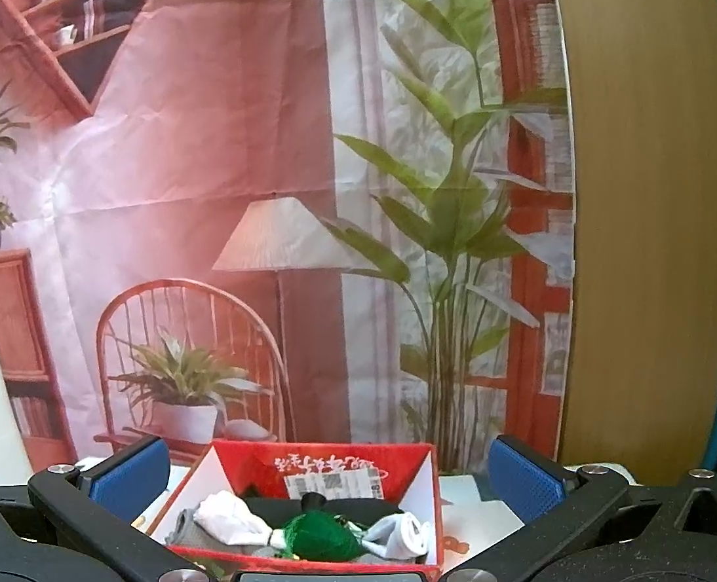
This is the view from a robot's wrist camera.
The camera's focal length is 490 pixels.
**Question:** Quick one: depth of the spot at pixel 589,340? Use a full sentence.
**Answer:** The spot at pixel 589,340 is at a depth of 30.8 inches.

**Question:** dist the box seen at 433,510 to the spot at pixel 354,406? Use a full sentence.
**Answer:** As the crow flies, the box seen at 433,510 to the spot at pixel 354,406 is 15.9 inches.

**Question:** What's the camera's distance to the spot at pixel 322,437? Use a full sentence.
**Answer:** The photo places the spot at pixel 322,437 at a depth of 35.8 inches.

